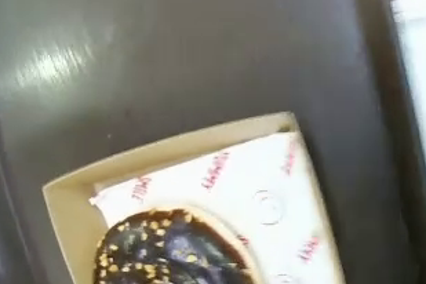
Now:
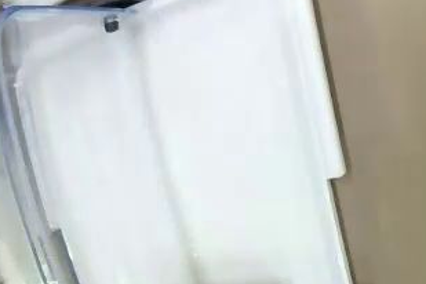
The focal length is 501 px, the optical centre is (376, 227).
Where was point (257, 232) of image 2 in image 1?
out of view
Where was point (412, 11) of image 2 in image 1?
out of view
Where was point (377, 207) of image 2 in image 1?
out of view
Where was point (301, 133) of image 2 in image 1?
out of view
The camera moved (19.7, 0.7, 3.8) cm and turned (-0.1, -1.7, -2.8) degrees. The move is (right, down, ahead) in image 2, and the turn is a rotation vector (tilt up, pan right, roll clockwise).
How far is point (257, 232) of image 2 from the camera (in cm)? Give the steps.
In image 1: out of view, so can't triangulate
Depth by eye ≈ 40.7 cm
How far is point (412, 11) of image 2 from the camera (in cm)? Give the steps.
In image 1: out of view, so can't triangulate
Depth by eye ≈ 34.4 cm
